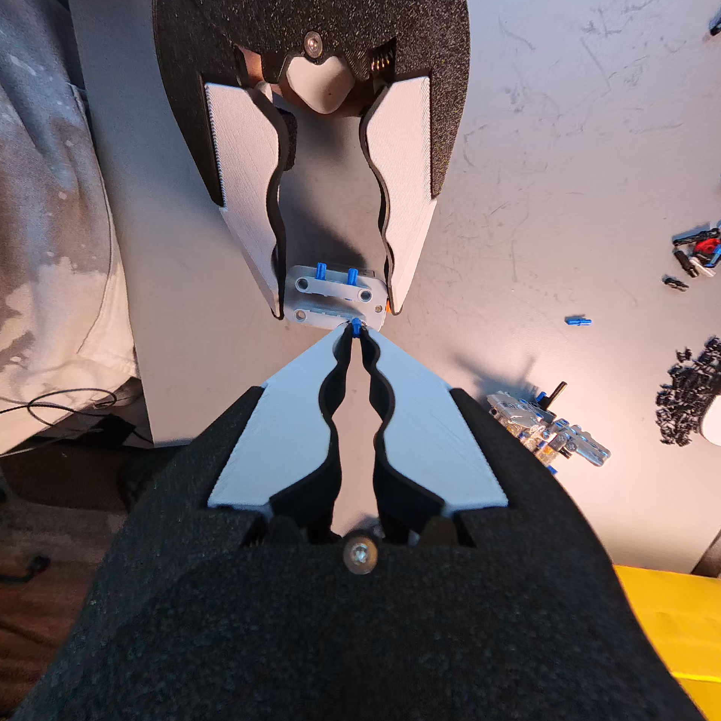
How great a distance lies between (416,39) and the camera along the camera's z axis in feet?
0.325

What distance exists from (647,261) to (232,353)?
0.332 m

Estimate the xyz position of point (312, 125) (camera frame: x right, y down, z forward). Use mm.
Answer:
(-32, -157, 202)

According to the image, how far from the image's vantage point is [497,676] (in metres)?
0.040

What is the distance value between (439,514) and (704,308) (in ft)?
1.020

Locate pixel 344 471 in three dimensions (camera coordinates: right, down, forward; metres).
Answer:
(-0.017, 0.111, 0.304)

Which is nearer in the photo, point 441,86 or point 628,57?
point 441,86

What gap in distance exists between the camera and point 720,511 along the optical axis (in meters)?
0.304

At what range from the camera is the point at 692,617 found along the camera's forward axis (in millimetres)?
282

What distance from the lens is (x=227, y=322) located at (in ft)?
0.829

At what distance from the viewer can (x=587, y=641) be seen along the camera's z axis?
0.140 ft

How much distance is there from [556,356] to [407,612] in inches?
10.36

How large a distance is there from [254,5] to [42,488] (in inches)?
20.64

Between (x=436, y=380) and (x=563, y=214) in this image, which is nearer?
(x=436, y=380)

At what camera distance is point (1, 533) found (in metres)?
1.362

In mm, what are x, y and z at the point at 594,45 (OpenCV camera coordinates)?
(141, -190, 183)

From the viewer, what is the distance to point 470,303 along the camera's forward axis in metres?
0.241

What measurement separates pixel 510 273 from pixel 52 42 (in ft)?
1.104

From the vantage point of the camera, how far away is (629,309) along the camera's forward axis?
237 millimetres

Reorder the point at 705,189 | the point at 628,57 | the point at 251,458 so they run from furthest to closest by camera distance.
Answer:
the point at 705,189 > the point at 628,57 > the point at 251,458

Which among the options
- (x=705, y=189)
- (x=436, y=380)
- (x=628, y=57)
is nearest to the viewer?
(x=436, y=380)

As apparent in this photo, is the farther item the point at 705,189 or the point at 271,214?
the point at 705,189

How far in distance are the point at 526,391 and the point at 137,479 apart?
0.370 m
